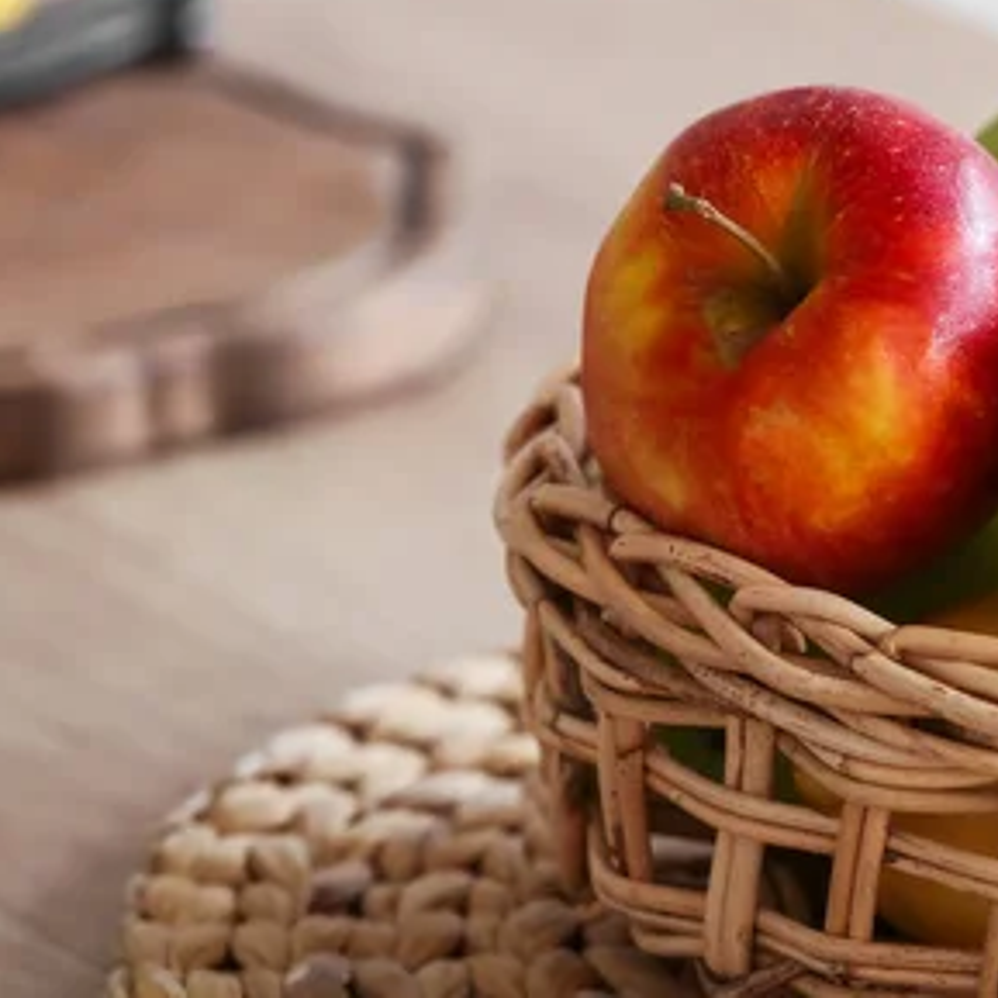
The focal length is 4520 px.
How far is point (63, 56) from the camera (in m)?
1.12
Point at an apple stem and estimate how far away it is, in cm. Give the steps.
Position in the image: (730, 229)
Endpoints: (671, 188), (789, 277)
Size in pixels = sqrt((789 - 671)^2 + (277 - 188)^2) = 148 px
Real size: about 2.2 cm
Depth = focal length * real size / size in pixels = 4520 * 2.2 / 148 = 67.2 cm
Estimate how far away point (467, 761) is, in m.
0.82
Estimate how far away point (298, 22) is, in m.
1.24
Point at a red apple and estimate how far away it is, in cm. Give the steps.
Position in the image: (820, 336)
Endpoints: (778, 574), (861, 91)
Size in pixels = sqrt((861 - 778)^2 + (574 - 91)^2) = 490 px
Real size: about 7.3 cm
Depth = focal length * real size / size in pixels = 4520 * 7.3 / 490 = 67.3 cm
